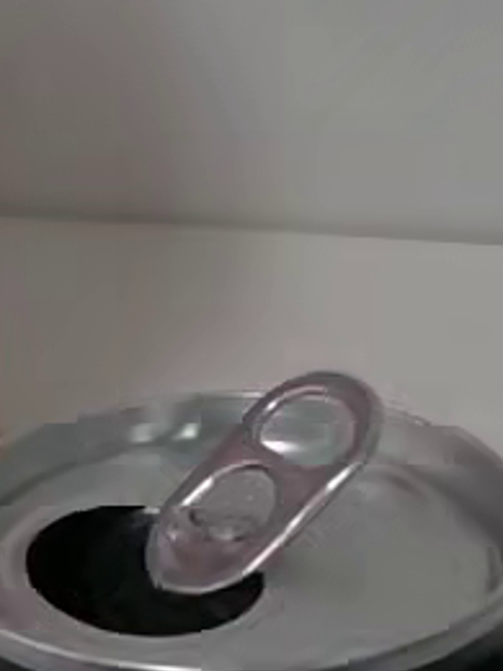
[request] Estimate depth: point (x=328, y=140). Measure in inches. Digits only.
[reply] 13.7
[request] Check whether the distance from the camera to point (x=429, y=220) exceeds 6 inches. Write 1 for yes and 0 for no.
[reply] 1
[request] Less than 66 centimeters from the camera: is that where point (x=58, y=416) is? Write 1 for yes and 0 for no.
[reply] 1
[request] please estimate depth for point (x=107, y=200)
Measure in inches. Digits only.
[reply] 14.5
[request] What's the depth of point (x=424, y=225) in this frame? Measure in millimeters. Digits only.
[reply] 360
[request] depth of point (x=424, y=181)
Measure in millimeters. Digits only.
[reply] 351
